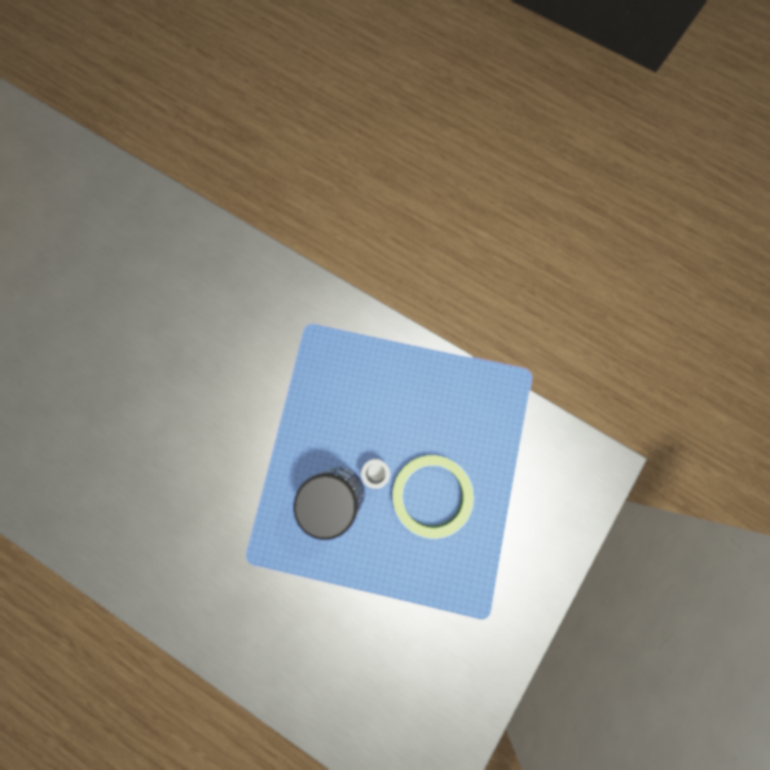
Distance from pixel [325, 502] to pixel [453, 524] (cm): 18
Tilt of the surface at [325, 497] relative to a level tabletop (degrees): 0
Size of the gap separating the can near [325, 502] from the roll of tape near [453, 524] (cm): 4
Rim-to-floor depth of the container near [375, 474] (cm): 4
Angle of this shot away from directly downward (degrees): 8
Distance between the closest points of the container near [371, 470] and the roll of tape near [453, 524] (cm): 1
